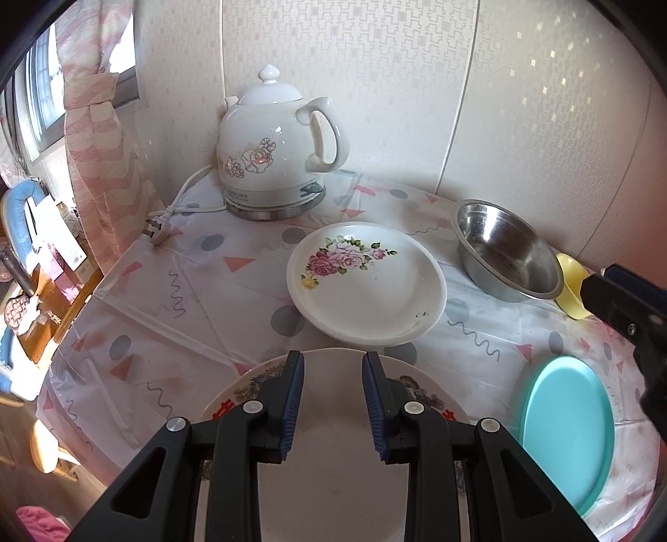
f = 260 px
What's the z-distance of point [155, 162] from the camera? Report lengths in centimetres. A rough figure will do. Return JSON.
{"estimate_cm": 46}
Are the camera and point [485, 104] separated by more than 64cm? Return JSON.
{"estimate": false}
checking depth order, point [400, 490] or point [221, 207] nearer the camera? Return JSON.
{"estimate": "point [400, 490]"}
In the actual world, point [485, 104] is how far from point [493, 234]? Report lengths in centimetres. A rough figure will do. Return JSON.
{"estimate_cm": 21}
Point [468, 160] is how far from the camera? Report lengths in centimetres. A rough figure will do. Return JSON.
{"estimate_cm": 34}
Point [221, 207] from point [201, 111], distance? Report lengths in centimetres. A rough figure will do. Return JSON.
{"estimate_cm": 25}
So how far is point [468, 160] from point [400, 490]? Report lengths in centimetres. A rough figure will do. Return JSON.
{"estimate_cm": 45}
